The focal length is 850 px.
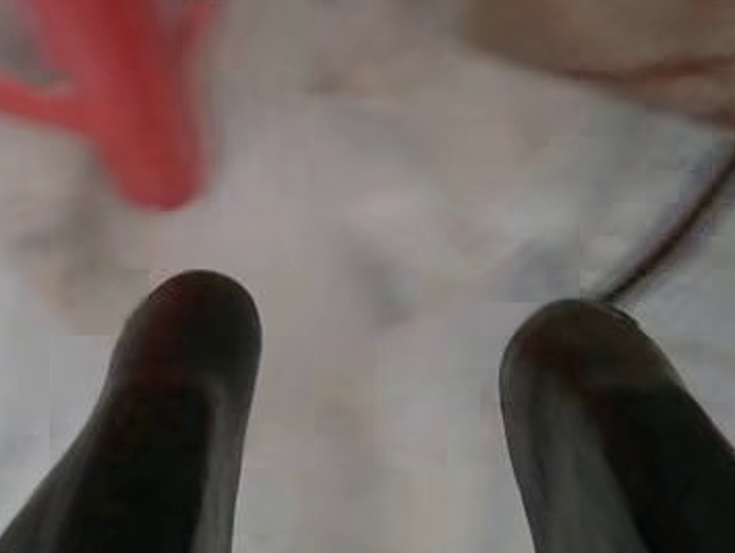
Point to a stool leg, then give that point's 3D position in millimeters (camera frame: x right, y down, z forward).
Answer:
[75,15], at (-146, -130, 414)

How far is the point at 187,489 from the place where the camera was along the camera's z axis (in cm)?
6.3

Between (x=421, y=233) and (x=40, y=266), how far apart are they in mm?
303

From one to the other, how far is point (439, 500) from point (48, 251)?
0.36 meters

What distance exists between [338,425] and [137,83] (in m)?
0.29

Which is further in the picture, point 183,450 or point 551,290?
point 551,290

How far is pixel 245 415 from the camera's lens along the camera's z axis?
101mm

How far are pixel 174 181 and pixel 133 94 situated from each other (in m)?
0.14

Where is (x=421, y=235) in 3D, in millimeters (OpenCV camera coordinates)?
(43, -34, 693)

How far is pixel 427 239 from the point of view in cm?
69.2

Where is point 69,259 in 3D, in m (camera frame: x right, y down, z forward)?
(-0.232, -0.013, 0.643)

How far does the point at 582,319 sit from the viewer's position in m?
0.10

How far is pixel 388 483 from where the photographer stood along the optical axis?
634mm

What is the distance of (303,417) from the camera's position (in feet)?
2.09

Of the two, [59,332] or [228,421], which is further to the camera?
[59,332]

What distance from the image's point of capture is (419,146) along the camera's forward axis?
730mm

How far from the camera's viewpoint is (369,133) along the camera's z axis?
2.395 ft
